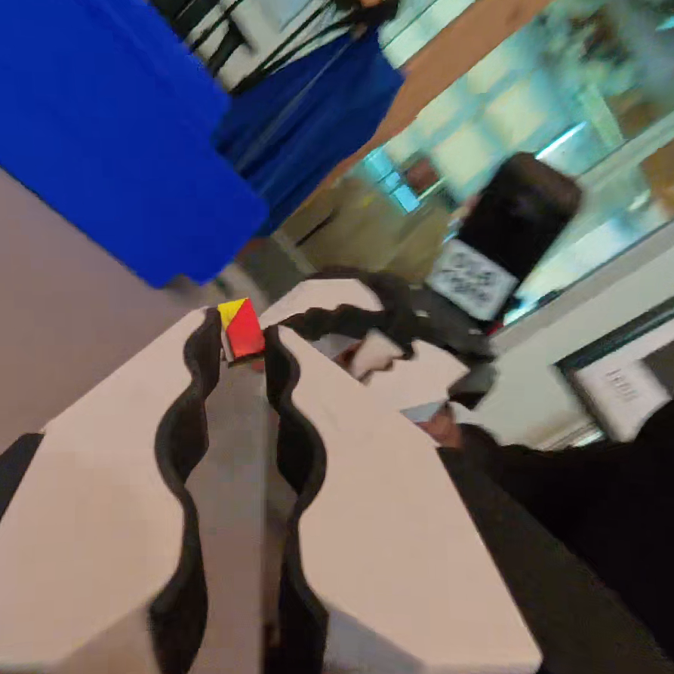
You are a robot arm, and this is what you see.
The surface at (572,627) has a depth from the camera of 7.0 cm.
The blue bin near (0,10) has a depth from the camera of 29.6 cm.
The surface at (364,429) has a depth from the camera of 9.8 cm.
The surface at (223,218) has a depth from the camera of 39.6 cm.
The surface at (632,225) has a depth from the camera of 438.3 cm.
